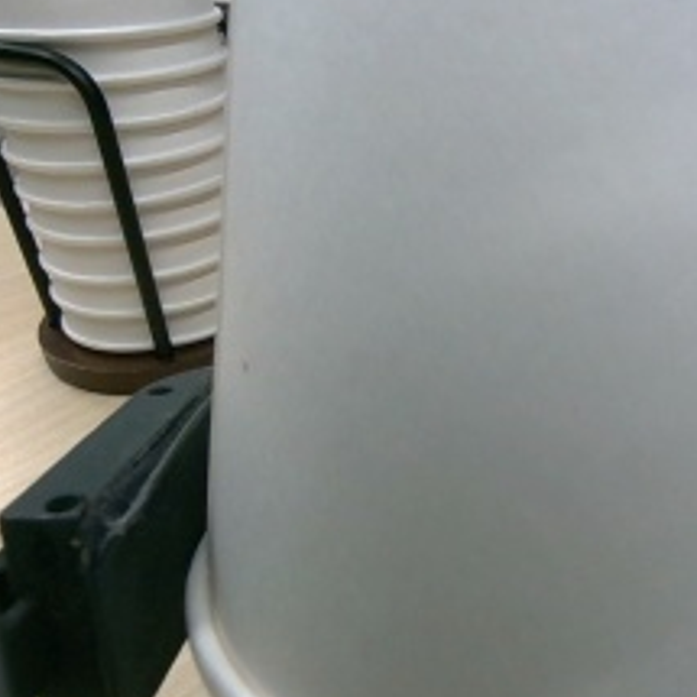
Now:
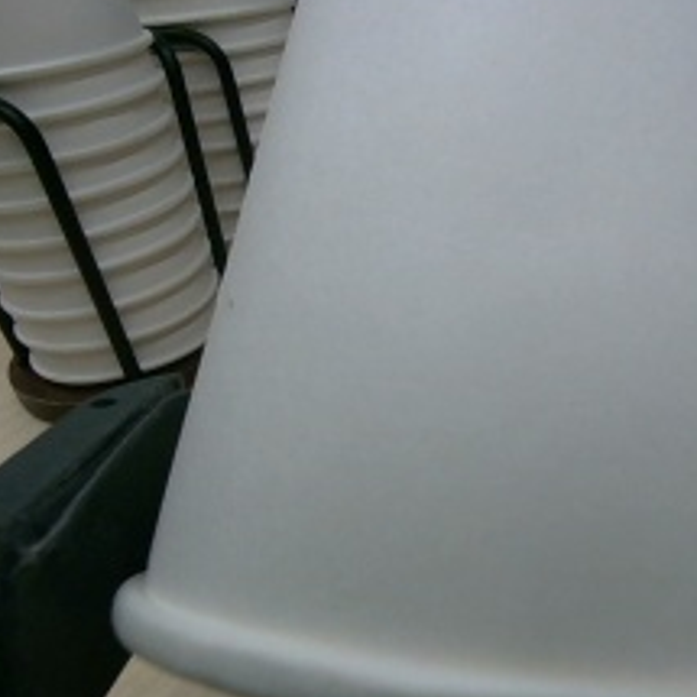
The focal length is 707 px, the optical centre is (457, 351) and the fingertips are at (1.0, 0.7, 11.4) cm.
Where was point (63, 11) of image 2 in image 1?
out of view
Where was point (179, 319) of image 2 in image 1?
[214, 297]
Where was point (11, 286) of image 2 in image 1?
[53, 246]
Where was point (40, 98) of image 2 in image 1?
[107, 63]
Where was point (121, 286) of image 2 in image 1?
[162, 258]
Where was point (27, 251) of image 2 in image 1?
[75, 213]
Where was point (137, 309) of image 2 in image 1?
[175, 282]
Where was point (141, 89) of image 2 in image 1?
[204, 64]
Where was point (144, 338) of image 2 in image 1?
[178, 312]
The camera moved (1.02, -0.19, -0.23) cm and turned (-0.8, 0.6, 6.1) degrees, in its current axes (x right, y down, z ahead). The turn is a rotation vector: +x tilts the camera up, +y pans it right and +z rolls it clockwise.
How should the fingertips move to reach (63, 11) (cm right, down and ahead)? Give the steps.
Match in image 1: out of view, so can't triangulate
Depth ≈ 22.5 cm
Right of the camera ≈ -12.7 cm
Down from the camera ≈ -11.0 cm
Offset = (right, down, depth) - fingertips = (-12.7, -11.0, 22.5) - (1.0, 0.7, 11.4) = (-13.7, -11.7, 11.1) cm
Is that point where the fingertips would close? no
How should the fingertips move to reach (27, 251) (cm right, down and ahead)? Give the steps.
Match in image 1: (75, 213)
Lens distortion: small, but the shift is too small to rely on once the turn is undone
Depth ≈ 25.0 cm
Right of the camera ≈ -15.4 cm
Down from the camera ≈ -3.6 cm
Offset = (right, down, depth) - fingertips = (-15.4, -3.6, 25.0) - (1.0, 0.7, 11.4) = (-16.4, -4.3, 13.6) cm
Is that point where the fingertips would close? no
